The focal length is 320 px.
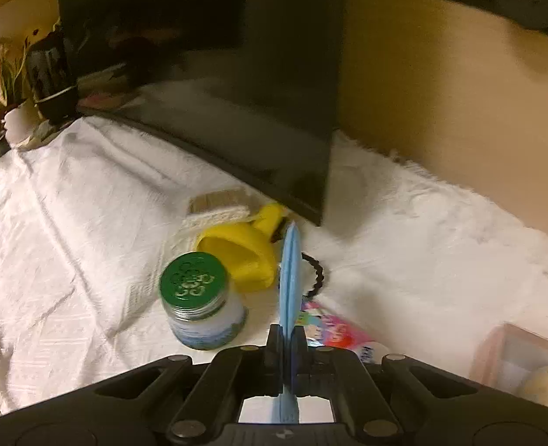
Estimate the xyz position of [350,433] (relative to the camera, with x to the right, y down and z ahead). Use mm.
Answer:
(15, 40, 52)

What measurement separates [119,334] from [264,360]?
1.028 ft

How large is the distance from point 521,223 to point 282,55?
0.298m

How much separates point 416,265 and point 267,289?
169mm

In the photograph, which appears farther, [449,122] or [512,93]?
[449,122]

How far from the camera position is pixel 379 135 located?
375 millimetres

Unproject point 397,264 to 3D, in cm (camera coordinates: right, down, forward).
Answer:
(13.7, 4.4, 34.3)

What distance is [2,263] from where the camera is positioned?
437mm

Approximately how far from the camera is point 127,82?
467mm

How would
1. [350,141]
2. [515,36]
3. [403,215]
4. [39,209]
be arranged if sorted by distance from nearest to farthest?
1. [515,36]
2. [403,215]
3. [350,141]
4. [39,209]

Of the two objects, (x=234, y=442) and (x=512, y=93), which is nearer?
(x=234, y=442)

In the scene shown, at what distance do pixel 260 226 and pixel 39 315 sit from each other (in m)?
0.334

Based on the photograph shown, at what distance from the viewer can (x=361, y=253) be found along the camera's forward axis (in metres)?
0.364

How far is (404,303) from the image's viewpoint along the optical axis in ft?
1.104

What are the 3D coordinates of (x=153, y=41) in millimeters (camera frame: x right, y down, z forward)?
(-155, -238, 359)

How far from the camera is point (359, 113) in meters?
0.378

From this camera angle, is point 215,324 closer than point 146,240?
Yes

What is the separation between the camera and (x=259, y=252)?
0.327 m

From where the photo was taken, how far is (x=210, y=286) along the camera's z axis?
0.285 m

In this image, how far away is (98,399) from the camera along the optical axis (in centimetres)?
5.7

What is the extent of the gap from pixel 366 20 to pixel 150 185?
1.179ft

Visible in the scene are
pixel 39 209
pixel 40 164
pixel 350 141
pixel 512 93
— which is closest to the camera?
pixel 512 93

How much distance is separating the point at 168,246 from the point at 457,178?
347mm
